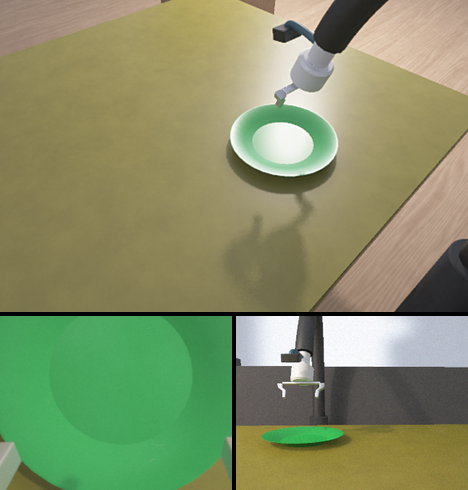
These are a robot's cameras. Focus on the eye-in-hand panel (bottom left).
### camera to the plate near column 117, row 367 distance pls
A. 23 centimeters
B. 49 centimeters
A

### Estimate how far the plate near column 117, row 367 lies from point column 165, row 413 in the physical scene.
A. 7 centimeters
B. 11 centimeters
A

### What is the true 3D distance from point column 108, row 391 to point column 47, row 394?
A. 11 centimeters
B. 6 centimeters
B

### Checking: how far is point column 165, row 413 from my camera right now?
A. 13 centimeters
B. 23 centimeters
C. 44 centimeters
B

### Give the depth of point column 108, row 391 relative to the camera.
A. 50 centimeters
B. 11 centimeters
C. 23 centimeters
C

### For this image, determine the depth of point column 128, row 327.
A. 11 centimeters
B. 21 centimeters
B

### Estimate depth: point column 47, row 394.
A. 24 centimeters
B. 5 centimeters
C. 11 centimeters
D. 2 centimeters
A

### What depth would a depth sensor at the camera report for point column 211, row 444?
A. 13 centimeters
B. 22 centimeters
B

